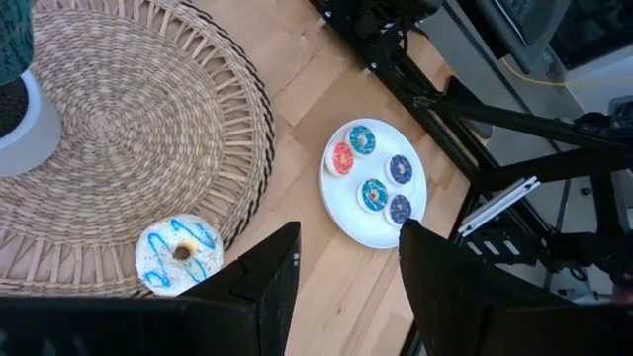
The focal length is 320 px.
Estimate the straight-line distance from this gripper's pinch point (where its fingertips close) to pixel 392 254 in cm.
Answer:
40.2

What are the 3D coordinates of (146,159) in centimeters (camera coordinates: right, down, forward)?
(-18.8, -2.4, 34.7)

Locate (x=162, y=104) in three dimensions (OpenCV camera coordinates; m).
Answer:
(-0.180, -0.089, 0.366)

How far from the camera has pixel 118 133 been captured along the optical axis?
33.9cm

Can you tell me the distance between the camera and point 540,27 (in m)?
0.725

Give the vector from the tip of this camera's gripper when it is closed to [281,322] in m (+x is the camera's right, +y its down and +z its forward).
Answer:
(-0.019, 0.015, -0.033)

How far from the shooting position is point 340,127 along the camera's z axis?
49.0cm

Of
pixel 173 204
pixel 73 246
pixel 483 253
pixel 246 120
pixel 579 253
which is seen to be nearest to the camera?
pixel 73 246

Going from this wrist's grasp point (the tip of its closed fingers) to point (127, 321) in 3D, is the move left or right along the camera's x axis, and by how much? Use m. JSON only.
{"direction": "left", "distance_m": 0.031}

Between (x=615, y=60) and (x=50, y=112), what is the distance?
3518 mm

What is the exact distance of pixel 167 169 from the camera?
356 millimetres

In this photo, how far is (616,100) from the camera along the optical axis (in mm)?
2420

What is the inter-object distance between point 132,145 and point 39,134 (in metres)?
0.083

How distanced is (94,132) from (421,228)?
35.7cm

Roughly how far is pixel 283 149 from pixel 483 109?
314 mm

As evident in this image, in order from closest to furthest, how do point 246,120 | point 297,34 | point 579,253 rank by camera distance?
point 246,120 < point 297,34 < point 579,253

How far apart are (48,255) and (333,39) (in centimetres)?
46.6

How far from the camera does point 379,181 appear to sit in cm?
48.8

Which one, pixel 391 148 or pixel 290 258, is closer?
pixel 290 258

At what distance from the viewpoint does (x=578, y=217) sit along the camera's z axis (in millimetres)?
2571

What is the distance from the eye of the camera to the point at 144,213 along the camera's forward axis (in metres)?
0.337

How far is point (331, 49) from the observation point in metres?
0.513

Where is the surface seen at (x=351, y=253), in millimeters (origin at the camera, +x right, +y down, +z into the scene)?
(46, 102, 454)

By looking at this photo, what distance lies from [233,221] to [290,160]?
0.113 meters

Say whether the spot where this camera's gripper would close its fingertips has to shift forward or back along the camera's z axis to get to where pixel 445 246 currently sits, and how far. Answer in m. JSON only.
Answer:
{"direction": "back", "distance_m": 0.026}

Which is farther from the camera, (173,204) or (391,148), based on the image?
(391,148)

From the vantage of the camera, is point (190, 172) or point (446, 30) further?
point (446, 30)
